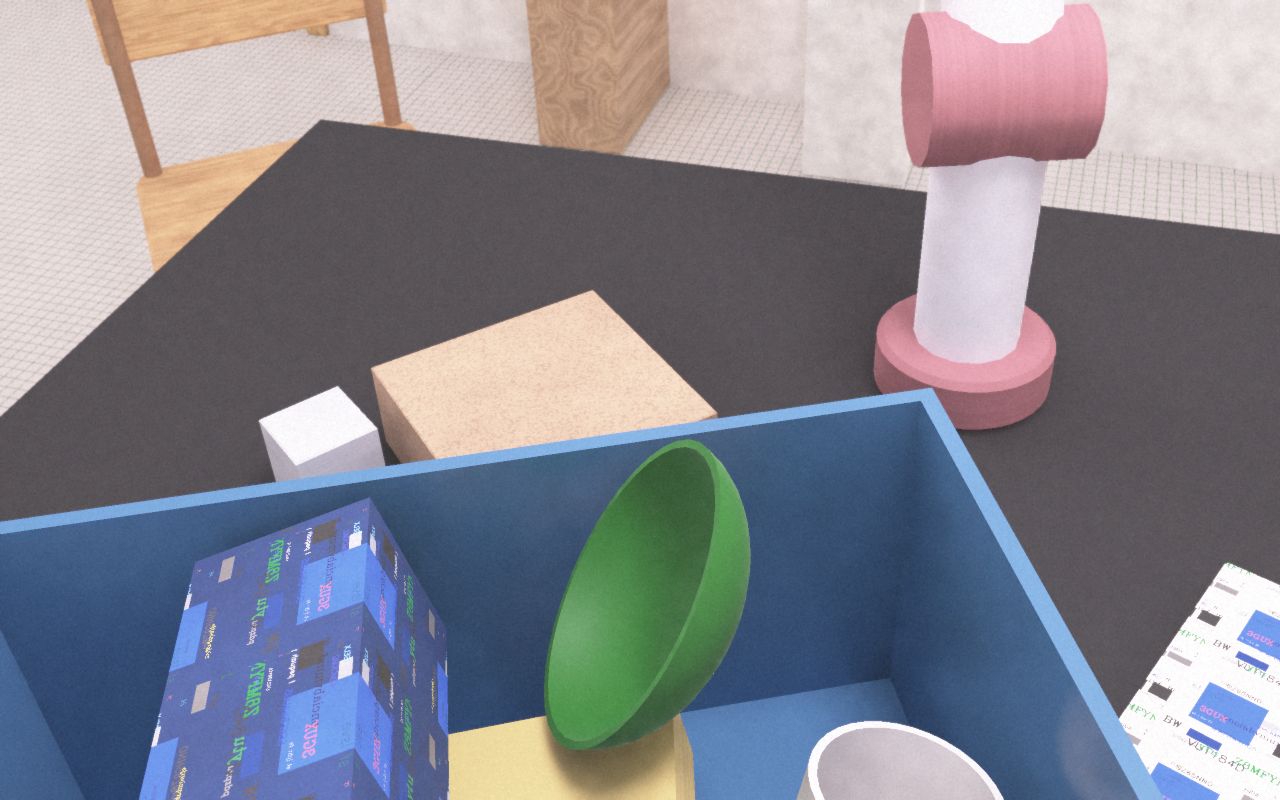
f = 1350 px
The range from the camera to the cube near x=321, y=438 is 0.72 m.
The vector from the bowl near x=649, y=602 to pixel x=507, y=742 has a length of 0.07 m.
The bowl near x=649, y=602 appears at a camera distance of 0.51 m.
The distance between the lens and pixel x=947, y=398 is 0.76 m.
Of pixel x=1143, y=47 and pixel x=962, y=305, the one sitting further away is pixel x=1143, y=47.
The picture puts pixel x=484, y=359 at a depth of 0.76 m.
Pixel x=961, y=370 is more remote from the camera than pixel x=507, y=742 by 0.28 m.
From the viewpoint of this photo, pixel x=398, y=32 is 3.54 m away.
